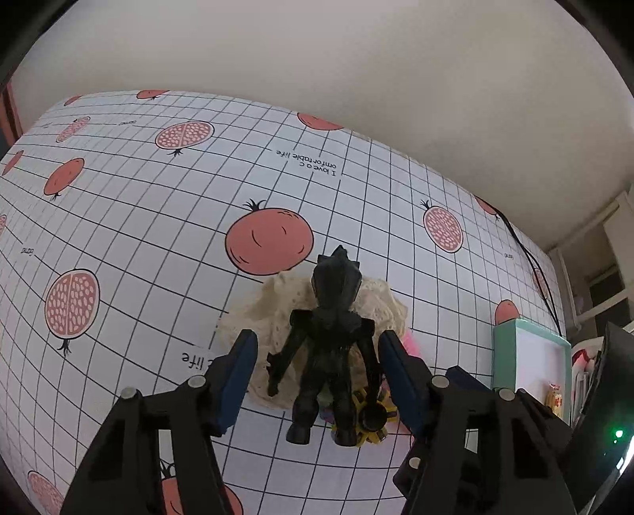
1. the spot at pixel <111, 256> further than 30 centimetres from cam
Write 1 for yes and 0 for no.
0
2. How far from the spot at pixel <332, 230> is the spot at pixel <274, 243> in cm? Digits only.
5.1
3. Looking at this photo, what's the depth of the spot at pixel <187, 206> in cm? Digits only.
17.8
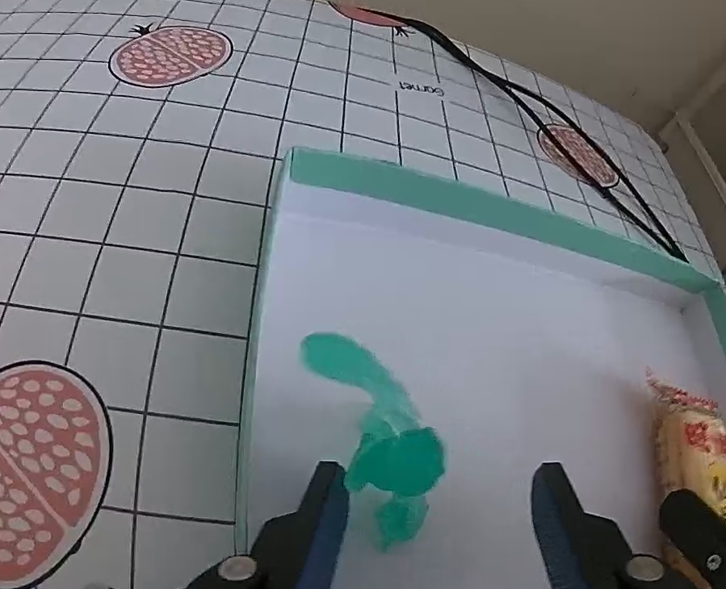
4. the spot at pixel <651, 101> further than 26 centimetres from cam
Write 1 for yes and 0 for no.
1
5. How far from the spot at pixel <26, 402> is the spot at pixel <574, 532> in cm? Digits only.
14.7
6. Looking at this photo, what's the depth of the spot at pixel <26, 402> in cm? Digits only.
12.0
